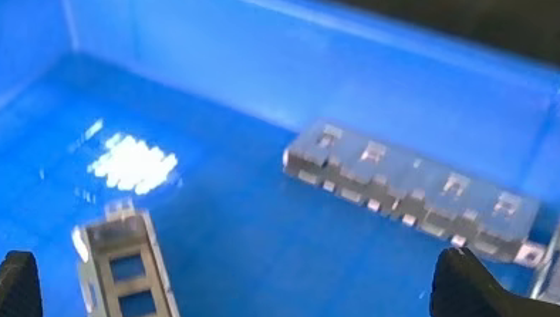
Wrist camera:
direct distance pixel (388, 282)–pixel (429, 198) (inches) = 1.9
direct distance pixel (456, 208)–pixel (350, 41) (inches) = 3.8
direct distance pixel (515, 120)–pixel (411, 230) (inches) = 2.8
